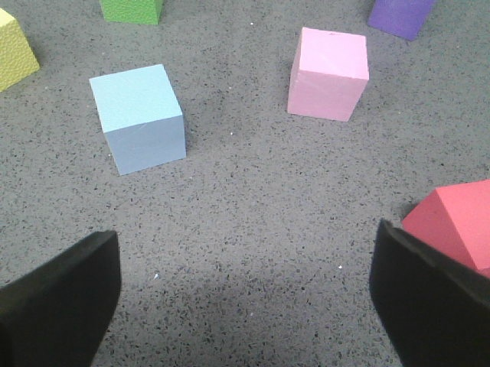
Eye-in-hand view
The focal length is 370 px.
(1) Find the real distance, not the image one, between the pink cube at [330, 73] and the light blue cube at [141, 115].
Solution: 16.6 cm
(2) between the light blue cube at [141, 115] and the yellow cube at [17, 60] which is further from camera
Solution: The yellow cube
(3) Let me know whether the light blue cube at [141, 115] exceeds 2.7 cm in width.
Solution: Yes
